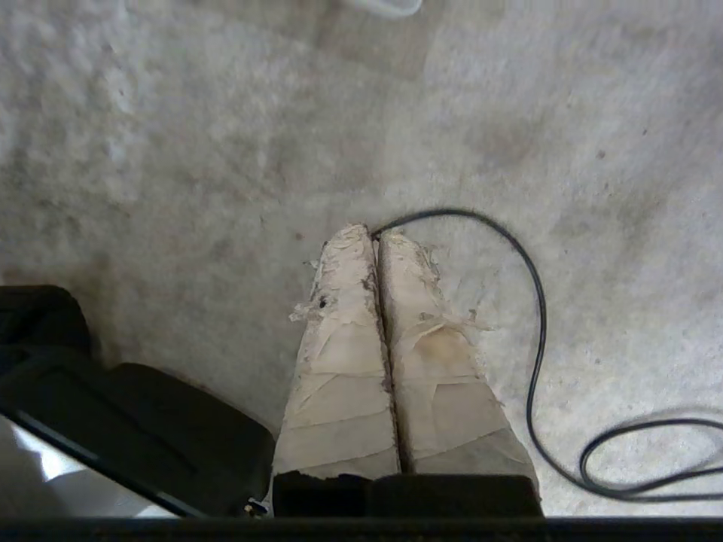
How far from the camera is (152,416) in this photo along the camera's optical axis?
343mm

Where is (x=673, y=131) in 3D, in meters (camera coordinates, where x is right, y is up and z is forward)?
(0.287, 0.129, 0.462)

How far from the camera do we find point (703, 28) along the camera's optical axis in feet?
1.439

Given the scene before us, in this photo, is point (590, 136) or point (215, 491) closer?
point (215, 491)

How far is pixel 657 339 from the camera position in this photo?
0.522 meters

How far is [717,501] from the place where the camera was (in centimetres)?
58.7

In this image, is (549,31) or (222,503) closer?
(222,503)

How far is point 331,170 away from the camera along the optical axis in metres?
0.466

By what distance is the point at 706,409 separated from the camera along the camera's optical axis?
552mm

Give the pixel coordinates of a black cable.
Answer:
(538, 280)

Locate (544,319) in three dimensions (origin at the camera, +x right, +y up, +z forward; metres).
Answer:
(0.186, -0.050, 0.506)

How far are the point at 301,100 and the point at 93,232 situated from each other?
0.827 feet

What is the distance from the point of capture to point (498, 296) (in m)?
0.502

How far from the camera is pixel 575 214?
481 millimetres

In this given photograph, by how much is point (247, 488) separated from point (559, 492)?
400 millimetres

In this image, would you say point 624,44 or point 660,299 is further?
point 660,299

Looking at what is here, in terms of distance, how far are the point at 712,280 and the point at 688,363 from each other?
0.094m

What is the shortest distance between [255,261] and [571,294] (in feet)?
1.056
